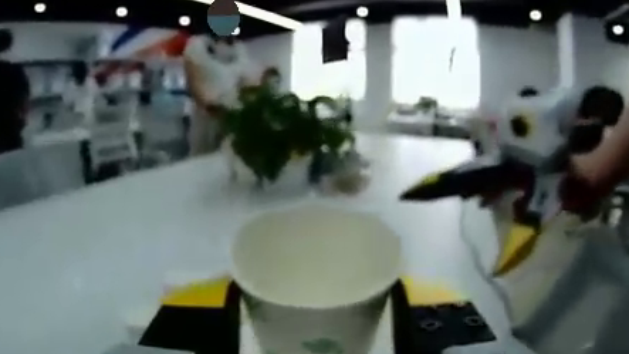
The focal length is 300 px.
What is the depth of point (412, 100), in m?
5.070
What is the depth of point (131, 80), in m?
4.677
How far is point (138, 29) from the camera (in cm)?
472.9
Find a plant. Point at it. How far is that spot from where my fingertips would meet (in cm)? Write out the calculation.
Where the fingertips would meet: at (300, 267), depth: about 12.4 cm
Plant: at (271, 128), depth: about 75.2 cm
Forward = object depth - fingertip depth = 75.2 - 12.4 = 62.8 cm
Right of the fingertips: about -8.3 cm
Down from the fingertips: about -10.4 cm
Straight-line distance = sqrt(forward^2 + right^2 + down^2) = sqrt(62.8^2 + (-8.3)^2 + (-10.4)^2) = 64.2 cm
